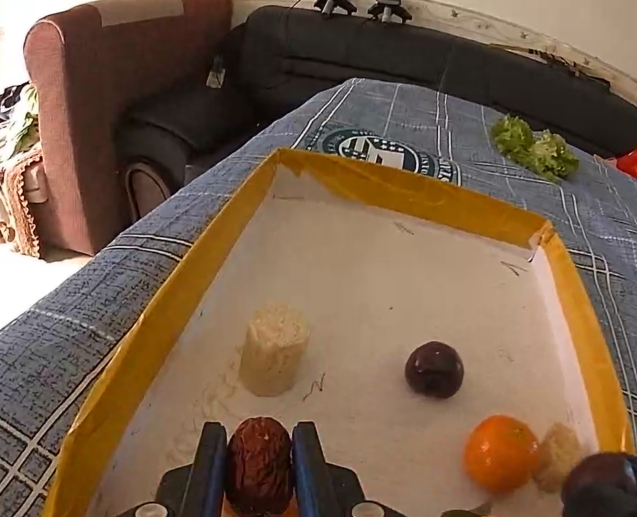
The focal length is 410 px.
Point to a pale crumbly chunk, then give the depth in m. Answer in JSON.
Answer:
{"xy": [558, 455], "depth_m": 0.149}

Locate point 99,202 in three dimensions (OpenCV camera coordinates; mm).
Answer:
(-734, -217, 1249)

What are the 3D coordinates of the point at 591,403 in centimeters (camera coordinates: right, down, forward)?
(15.3, 6.9, 17.8)

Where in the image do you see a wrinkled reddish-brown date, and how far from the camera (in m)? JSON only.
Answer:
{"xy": [259, 468], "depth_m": 0.096}

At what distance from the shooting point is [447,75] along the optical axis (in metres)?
1.338

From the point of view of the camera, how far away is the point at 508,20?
1338 millimetres

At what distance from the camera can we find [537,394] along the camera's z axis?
199 mm

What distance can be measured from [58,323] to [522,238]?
0.329 m

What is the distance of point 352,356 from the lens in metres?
0.203

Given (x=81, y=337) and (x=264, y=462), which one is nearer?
(x=264, y=462)

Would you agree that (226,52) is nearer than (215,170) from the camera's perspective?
No

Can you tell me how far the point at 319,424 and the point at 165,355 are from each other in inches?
2.99

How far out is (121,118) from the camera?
118.6 cm

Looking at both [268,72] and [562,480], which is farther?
[268,72]

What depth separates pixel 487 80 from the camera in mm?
1314

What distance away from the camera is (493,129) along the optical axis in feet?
1.827

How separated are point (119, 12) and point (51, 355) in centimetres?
127.4

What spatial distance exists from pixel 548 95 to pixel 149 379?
1.617 metres

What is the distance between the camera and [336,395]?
18.2 centimetres
